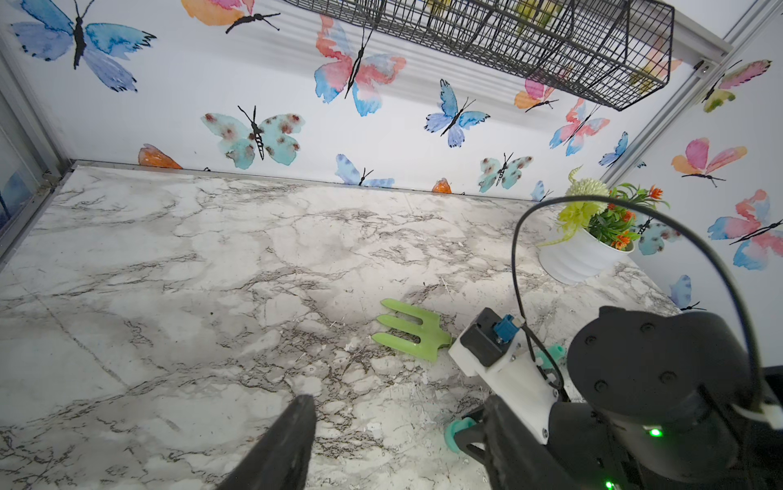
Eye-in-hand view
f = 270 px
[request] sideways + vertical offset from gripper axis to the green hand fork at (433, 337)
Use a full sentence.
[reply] The alignment correction needed for the green hand fork at (433, 337) in gripper coordinates is 0.052 m to the right and 0.180 m down.
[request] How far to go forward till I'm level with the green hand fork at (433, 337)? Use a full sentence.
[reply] The approach depth from the fingertips to the green hand fork at (433, 337) is about 0.220 m.
